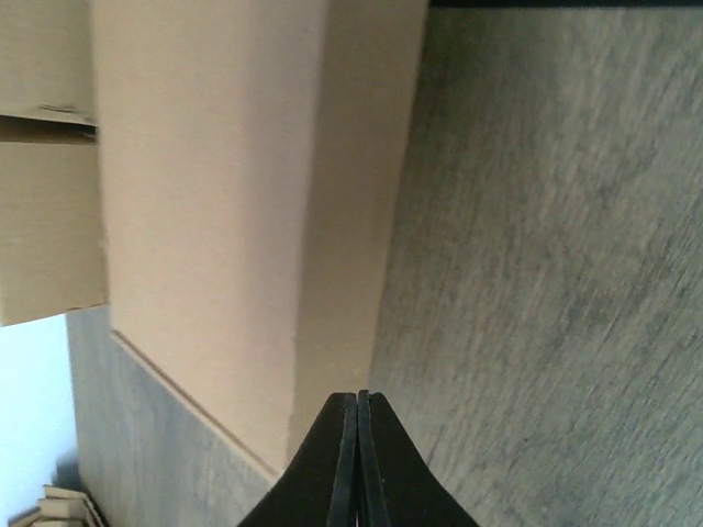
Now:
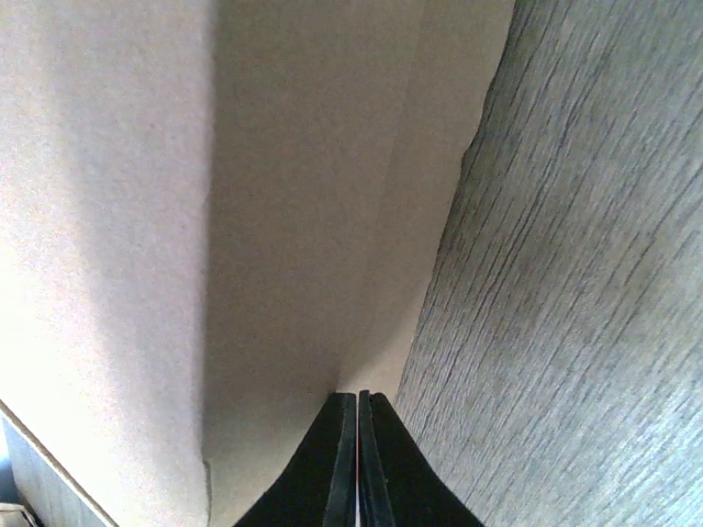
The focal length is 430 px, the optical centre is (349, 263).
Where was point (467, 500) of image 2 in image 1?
[405, 371]
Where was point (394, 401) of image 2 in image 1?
[358, 307]
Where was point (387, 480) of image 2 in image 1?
on the gripper
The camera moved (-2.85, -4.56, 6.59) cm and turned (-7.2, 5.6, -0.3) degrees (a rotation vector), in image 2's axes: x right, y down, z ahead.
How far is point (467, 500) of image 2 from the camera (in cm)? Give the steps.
Same point in image 1: (405, 371)
Lens distortion: small
Without the rotation = (405, 371) rotated by (7.2, -5.6, 0.3) degrees = (361, 315)
Parallax in y = 315 - 500 = -185 px
Pixels from centre = 315 - 263 = 52 px
Depth = (focal length · move down - pixels from centre · move ahead) / parallax = (430 · (-4.56) - 52 · 6.59) / (-185) = (-1960.8 - 342.68) / (-185) = -2303.48 / (-185) = 12.5 cm
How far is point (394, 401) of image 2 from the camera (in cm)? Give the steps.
Same point in image 1: (358, 307)
Lens distortion: small
Without the rotation = (358, 307) rotated by (7.2, -5.6, 0.3) degrees = (316, 253)
Parallax in y = 253 - 401 = -148 px
Pixels from centre = 253 - 263 = -10 px
Depth = (focal length · move down - pixels from centre · move ahead) / parallax = (430 · (-4.56) - (-10) · 6.59) / (-148) = (-1960.8 - (-65.9)) / (-148) = -1894.9 / (-148) = 12.8 cm
